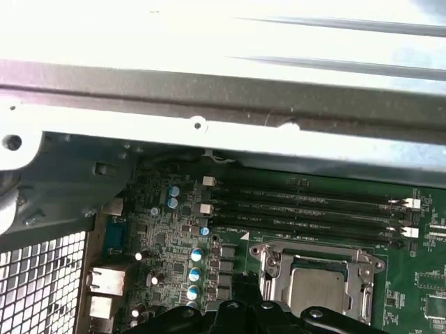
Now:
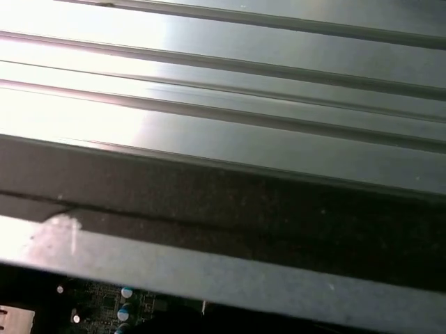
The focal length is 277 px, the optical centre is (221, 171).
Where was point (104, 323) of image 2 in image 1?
[175, 285]
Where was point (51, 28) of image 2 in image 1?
[107, 34]
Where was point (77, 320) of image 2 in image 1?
[154, 282]
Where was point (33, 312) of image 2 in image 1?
[123, 273]
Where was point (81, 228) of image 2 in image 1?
[300, 129]
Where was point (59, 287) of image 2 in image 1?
[137, 255]
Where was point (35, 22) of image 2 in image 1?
[92, 30]
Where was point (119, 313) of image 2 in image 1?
[191, 275]
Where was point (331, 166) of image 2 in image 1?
hidden
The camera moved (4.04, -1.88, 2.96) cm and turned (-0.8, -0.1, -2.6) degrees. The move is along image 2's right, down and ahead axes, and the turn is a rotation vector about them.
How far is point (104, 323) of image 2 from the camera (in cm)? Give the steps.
Match in image 1: (175, 285)
Lens distortion: small
With the camera's turn undone = (175, 285) rotated by (0.8, 0.1, 2.6) degrees = (171, 278)
Disparity in x = 171 − 104 = 67 px
Pixels from centre = 171 − 221 = -50 px
Depth = (focal length × move right − pixels from centre × move ahead) ÷ disparity = (277 × 4.04 − (-50) × 2.96) ÷ 67 = (1119.08 − (-148)) ÷ 67 = 1267.08 ÷ 67 = 18.9 cm
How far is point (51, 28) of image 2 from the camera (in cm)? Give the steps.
Match in image 1: (107, 34)
Lens distortion: small
With the camera's turn undone = (107, 34) rotated by (0.8, 0.1, 2.6) degrees = (113, 24)
Disparity in x = 113 − 51 = 62 px
Pixels from centre = 113 − 221 = -108 px
Depth = (focal length × move right − pixels from centre × move ahead) ÷ disparity = (277 × 4.04 − (-108) × 2.96) ÷ 62 = (1119.08 − (-319.68)) ÷ 62 = 1438.76 ÷ 62 = 23.2 cm
